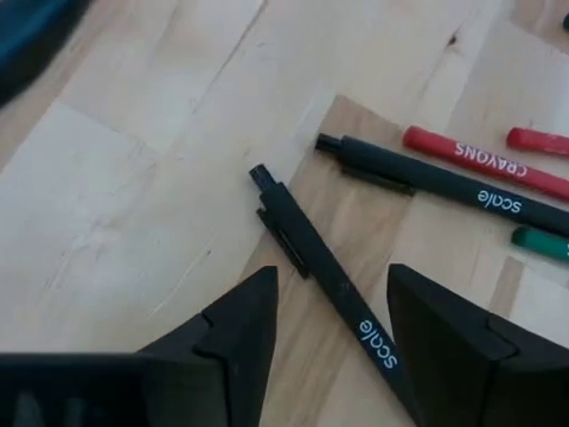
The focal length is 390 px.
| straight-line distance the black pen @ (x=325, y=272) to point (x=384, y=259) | 1 in |
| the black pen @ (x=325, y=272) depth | 5 in |
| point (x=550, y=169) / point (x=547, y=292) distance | 2 in |
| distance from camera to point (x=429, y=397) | 3 in |
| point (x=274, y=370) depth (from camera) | 5 in |
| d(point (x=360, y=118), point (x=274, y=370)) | 4 in |
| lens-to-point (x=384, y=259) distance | 6 in |
